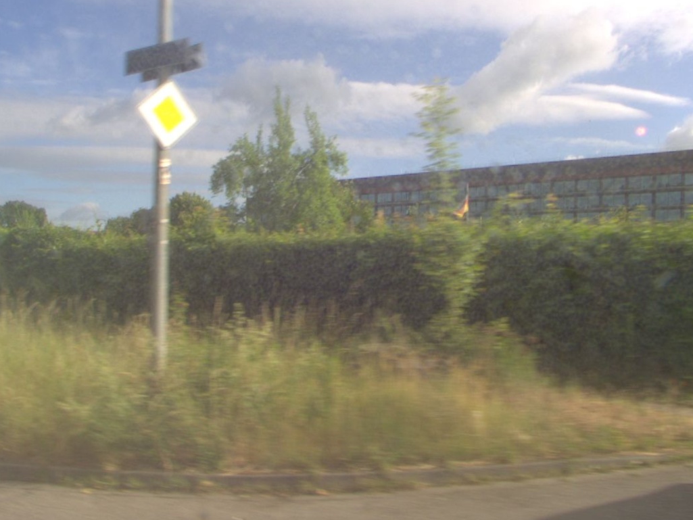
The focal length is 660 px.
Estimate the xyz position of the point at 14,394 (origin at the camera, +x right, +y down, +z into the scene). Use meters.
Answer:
(-2.87, 1.11, 5.53)

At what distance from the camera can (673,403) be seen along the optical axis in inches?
310

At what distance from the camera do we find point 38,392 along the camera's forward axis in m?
6.09

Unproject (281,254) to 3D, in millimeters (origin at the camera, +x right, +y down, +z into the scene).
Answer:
(-1128, -92, 11303)

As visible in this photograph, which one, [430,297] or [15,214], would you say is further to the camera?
[15,214]

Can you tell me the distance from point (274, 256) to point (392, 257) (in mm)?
2211

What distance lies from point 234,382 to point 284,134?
12.9 meters

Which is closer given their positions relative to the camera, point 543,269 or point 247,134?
point 543,269

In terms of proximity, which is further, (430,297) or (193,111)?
(430,297)

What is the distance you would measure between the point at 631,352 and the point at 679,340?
1.76 feet

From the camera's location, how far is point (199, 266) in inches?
488

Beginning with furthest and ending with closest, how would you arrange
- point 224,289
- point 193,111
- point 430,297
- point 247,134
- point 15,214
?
point 15,214 > point 247,134 > point 224,289 > point 430,297 > point 193,111

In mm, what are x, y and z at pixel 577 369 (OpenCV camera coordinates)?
(3002, 1377, 8893)

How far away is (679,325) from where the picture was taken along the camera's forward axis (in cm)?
829

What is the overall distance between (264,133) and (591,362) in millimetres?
11496

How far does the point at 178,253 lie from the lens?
12.5m

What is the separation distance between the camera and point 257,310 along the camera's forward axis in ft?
37.8

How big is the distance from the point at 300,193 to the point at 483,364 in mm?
11212

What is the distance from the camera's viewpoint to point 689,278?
27.5ft

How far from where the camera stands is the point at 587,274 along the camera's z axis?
8.89 meters

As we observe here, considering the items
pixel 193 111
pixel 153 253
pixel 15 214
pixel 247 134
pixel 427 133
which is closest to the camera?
pixel 193 111

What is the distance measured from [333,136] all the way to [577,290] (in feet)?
34.0

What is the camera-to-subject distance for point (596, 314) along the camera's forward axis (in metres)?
8.85
